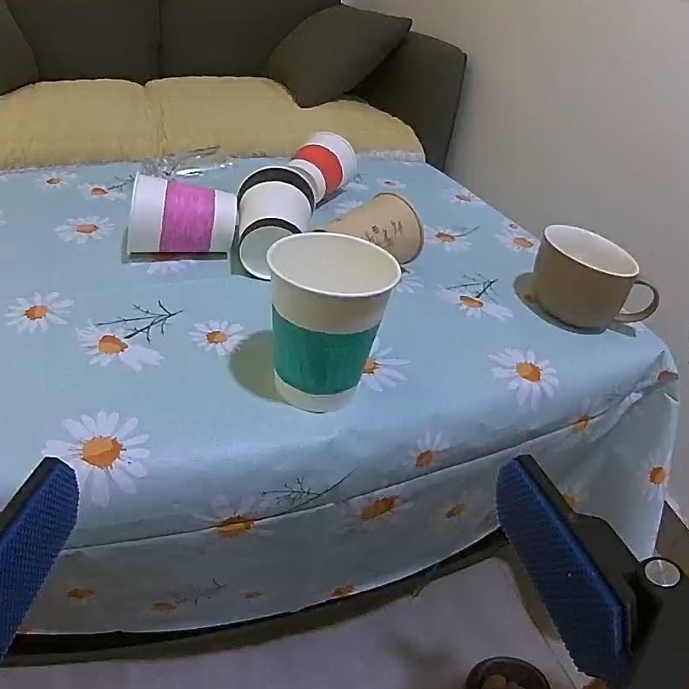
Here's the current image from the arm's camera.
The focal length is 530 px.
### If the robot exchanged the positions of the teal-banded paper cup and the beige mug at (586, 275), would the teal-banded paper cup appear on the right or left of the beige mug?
right

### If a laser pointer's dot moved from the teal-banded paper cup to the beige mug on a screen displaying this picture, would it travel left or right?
right

